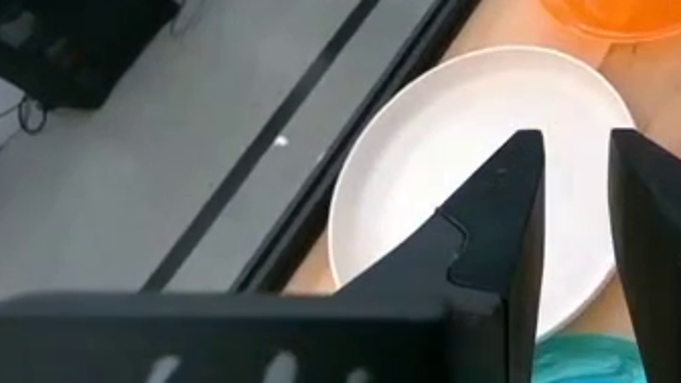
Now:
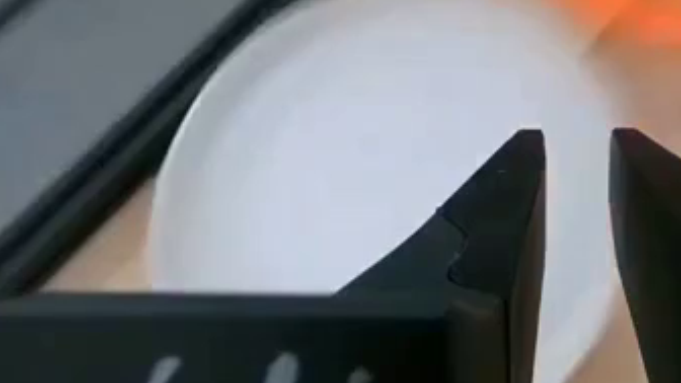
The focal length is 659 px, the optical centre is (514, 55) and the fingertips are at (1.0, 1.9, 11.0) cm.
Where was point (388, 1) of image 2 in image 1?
[457, 72]
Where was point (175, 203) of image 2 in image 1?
[343, 228]
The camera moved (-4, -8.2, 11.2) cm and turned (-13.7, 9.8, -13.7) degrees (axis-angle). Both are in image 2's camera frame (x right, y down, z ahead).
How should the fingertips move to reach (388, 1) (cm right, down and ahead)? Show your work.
In image 1: (457, 72)
Lens distortion: small
Corrected for the turn = (457, 72) rotated by (13.7, -9.8, 13.7) degrees = (355, -118)
Shift in y = -118 - 1 = -119 px
Pixels from centre = -118 - 55 = -173 px
Depth = (focal length × move down - pixels from centre × move ahead) / shift = (659 × (-8.2) - (-173) × 11.2) / (-119) = (-5403.8 - (-1937.6)) / (-119) = -3466.2 / (-119) = 29.1 cm
Right of the camera = (x - centre x) × depth / focal length = (388 - 514) × 29.1 / 659 = -5.6 cm
Down from the camera = (y - centre y) × depth / focal length = (1 - 55) × 29.1 / 659 = -2.4 cm
From the fingertips = (right, down, depth) - fingertips = (-5.6, -2.4, 29.1) - (1.0, 1.9, 11.0) = (-6.6, -4.3, 18.1) cm
Between the fingers? no
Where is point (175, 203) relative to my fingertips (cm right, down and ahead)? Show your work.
In image 1: (343, 228)
Lens distortion: small
Corrected for the turn = (343, 228) rotated by (13.7, -9.8, 13.7) degrees = (203, 13)
Shift in y = 13 - 203 = -190 px
Pixels from centre = 13 - 55 = -42 px
Depth = (focal length × move down - pixels from centre × move ahead) / shift = (659 × (-8.2) - (-42) × 11.2) / (-190) = (-5403.8 - (-470.4)) / (-190) = -4933.4 / (-190) = 26.0 cm
Right of the camera ≈ -13.6 cm
Down from the camera ≈ 5.9 cm
From the fingertips = (right, down, depth) - fingertips = (-13.6, 5.9, 26.0) - (1.0, 1.9, 11.0) = (-14.6, 4.0, 15.0) cm
Between the fingers? no
